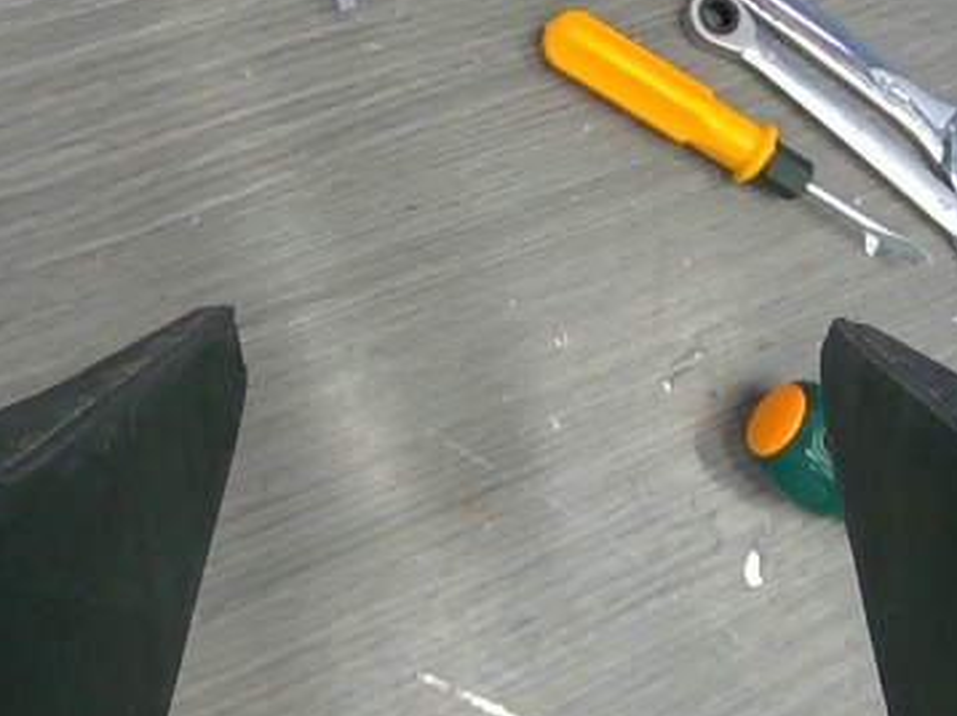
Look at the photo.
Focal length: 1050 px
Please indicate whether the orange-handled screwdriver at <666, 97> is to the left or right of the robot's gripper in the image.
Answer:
right
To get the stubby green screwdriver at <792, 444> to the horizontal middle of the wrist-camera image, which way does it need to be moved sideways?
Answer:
left
